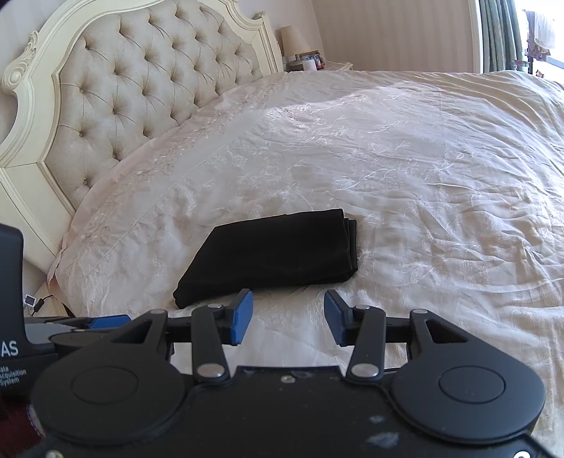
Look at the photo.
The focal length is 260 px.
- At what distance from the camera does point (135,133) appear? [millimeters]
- 913 mm
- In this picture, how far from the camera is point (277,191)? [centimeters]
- 59.5 cm
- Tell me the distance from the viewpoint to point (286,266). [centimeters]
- 42.7 cm
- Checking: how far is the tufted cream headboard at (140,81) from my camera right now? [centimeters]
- 84.9 cm
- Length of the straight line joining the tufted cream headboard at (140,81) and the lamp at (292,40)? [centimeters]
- 128.8 cm
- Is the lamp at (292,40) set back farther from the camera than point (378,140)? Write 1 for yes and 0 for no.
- 1
